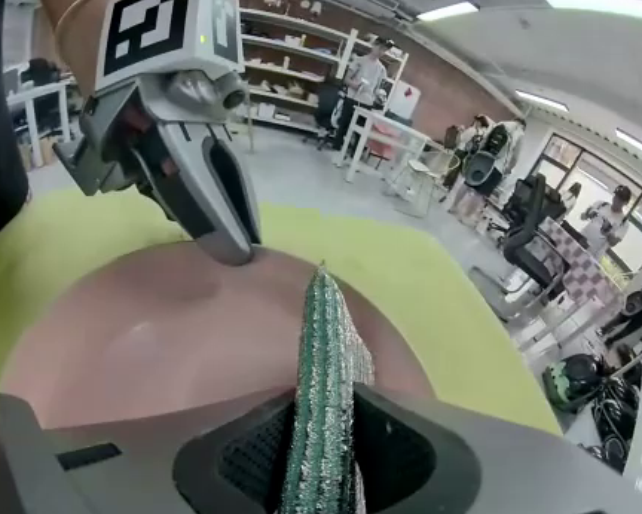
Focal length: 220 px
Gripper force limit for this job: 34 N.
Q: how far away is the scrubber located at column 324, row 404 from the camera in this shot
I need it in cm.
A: About 7.3 cm.
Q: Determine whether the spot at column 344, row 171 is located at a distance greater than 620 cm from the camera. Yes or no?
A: No
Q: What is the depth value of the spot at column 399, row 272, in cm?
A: Approximately 27.1 cm.
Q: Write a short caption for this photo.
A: A robot gripper holds a green and silver striped item over a pink plate in a busy lab.
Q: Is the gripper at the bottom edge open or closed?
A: It is closed on a striped item.
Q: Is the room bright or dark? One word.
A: Bright
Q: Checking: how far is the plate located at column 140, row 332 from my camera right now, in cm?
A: Depth: 14.1 cm.
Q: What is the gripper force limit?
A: 34 N
